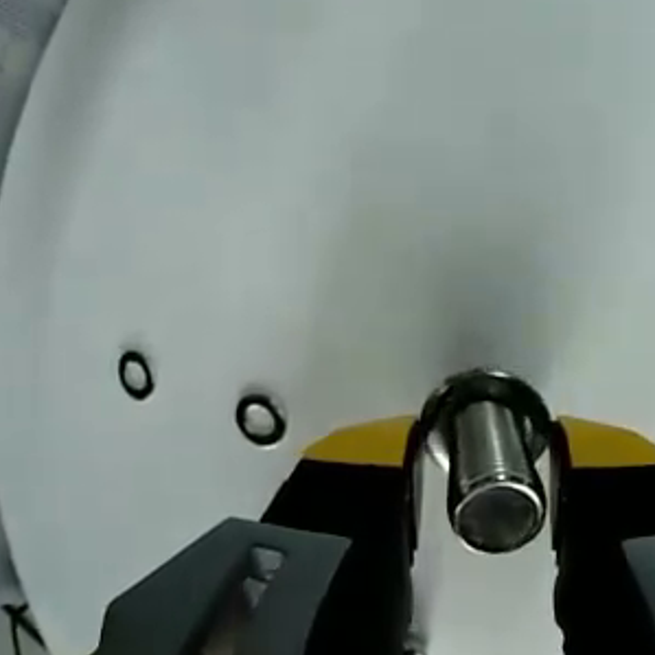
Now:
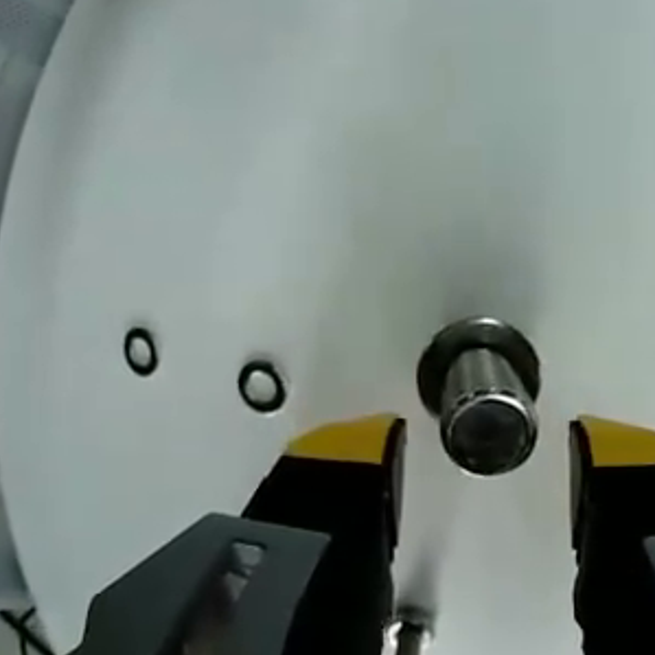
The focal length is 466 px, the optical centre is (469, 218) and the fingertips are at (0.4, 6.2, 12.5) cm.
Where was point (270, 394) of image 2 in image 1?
[269, 427]
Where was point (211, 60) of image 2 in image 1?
[210, 71]
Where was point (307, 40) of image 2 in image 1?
[313, 55]
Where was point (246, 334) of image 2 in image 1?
[242, 362]
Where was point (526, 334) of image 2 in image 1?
[534, 383]
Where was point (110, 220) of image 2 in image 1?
[103, 234]
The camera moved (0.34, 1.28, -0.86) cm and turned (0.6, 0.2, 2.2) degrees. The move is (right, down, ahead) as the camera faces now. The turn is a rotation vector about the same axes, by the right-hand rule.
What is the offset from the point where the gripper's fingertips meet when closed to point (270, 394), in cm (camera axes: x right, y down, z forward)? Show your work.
Match in image 1: (269, 427)
Lens distortion: too large to triangulate
Depth by eye ~ 14.0 cm
Right of the camera ~ -6.7 cm
Down from the camera ~ 6.0 cm
From the fingertips = (right, down, depth) - fingertips = (-6.7, 6.0, 14.0) - (0.4, 6.2, 12.5) = (-7.1, -0.2, 1.5) cm
Is that point where the fingertips would close? no
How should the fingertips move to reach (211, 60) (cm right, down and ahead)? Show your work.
Match in image 1: (210, 71)
Lens distortion: too large to triangulate
Depth by eye ~ 15.7 cm
Right of the camera ~ -10.2 cm
Down from the camera ~ -6.3 cm
From the fingertips = (right, down, depth) - fingertips = (-10.2, -6.3, 15.7) - (0.4, 6.2, 12.5) = (-10.6, -12.5, 3.2) cm
Is that point where the fingertips would close? no
